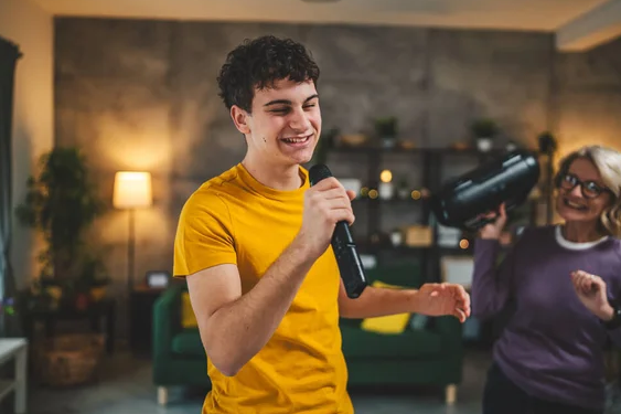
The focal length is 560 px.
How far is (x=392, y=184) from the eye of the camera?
17.1 ft

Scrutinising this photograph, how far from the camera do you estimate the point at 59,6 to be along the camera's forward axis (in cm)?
472

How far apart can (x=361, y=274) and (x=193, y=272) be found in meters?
0.30

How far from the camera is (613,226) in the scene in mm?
1698

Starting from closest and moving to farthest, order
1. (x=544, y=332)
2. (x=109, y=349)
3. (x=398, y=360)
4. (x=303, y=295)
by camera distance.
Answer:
(x=303, y=295) < (x=544, y=332) < (x=398, y=360) < (x=109, y=349)

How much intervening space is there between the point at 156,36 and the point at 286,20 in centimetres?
119

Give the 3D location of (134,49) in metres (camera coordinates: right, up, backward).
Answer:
(-1.59, 1.42, -5.08)

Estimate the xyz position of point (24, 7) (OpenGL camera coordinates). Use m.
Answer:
(-2.20, 1.54, -4.34)

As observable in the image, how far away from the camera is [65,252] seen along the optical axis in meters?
4.61

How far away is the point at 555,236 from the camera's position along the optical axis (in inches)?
69.8

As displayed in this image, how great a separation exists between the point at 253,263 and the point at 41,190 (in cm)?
419

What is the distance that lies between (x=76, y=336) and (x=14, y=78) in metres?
1.92

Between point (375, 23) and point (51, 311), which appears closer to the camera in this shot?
point (51, 311)

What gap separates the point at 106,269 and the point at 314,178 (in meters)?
4.32

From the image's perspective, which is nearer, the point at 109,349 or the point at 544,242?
the point at 544,242

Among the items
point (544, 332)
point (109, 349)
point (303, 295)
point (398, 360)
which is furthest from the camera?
point (109, 349)

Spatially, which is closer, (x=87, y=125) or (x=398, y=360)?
(x=398, y=360)

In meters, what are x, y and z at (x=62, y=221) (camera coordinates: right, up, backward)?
(-1.91, -0.11, -4.34)

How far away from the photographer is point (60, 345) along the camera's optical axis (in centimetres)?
408

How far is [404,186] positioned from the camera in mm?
5007

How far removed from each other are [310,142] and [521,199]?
1.05m

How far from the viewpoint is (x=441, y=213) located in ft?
5.68

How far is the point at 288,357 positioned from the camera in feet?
3.58
